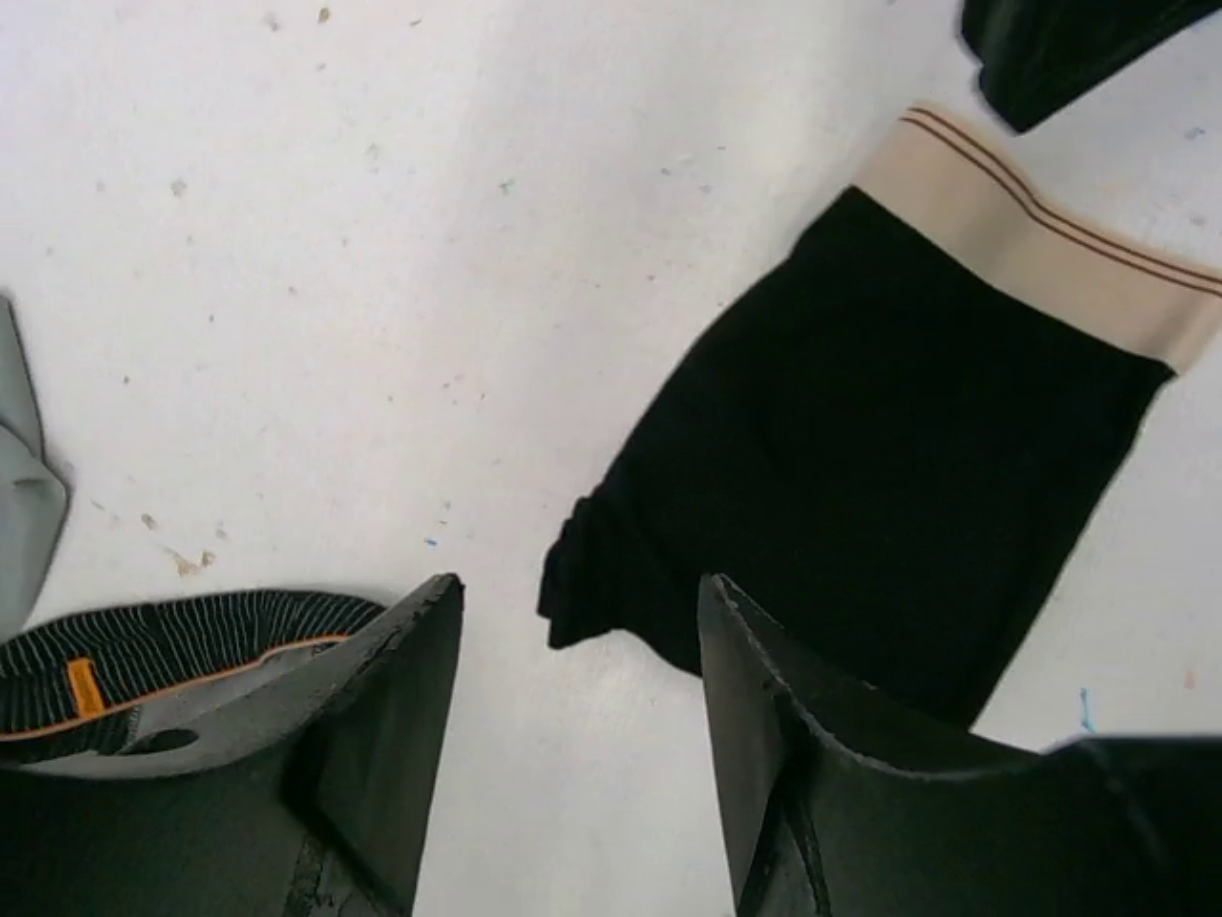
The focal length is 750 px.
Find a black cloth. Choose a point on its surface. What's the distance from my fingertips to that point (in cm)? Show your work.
Where the fingertips would meet: at (582, 587), depth: about 14.8 cm
Black cloth: at (884, 444), depth: about 28.7 cm
Forward = object depth - fingertip depth = 28.7 - 14.8 = 13.9 cm
Right of the fingertips: about 10.9 cm
Down from the fingertips: about -3.2 cm
Distance = sqrt(forward^2 + right^2 + down^2) = sqrt(13.9^2 + 10.9^2 + (-3.2)^2) = 18.0 cm
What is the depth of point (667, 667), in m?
0.314
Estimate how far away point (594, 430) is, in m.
0.320
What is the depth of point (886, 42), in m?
0.289
